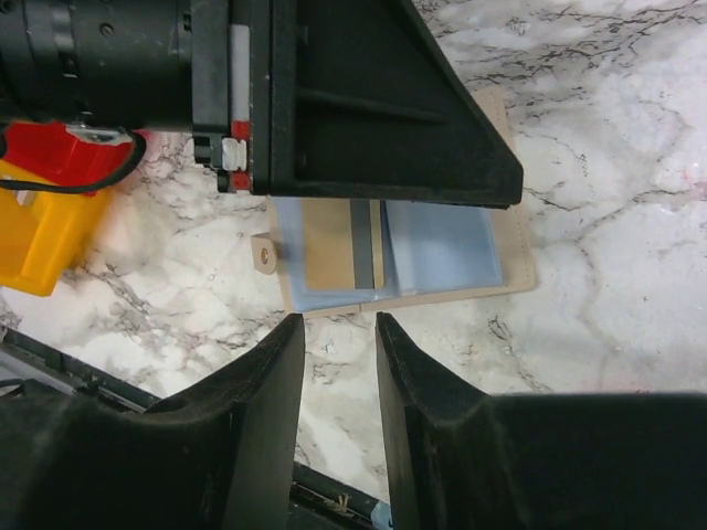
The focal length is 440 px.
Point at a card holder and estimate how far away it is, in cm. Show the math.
Pixel: (442, 248)
Endpoints: (253, 257), (533, 257)
Apparent span = 533 - 253 = 280 px
Physical span ≈ 16.2 cm
Distance from the camera = focal length × physical span / apparent span = 440 × 16.2 / 280 = 25.5 cm
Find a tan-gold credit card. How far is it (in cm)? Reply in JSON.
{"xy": [337, 245], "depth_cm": 26.0}
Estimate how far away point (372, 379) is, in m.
0.266
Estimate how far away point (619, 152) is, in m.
0.195
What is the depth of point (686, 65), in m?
0.182
